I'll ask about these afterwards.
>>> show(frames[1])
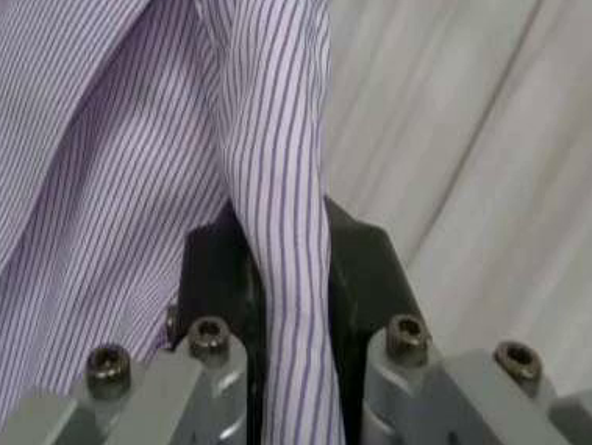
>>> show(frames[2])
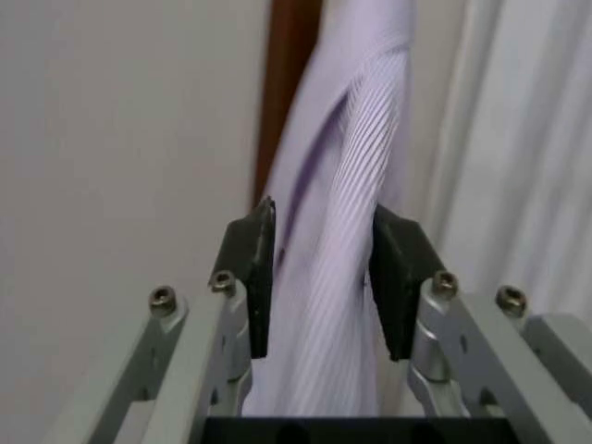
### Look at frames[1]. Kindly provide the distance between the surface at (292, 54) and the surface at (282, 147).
0.017 metres.

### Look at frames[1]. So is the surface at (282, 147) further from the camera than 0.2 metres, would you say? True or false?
False.

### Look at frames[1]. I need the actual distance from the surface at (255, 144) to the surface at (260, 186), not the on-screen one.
0.007 metres.

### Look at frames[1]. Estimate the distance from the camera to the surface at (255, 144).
0.108 metres.

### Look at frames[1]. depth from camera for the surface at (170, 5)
0.134 metres.

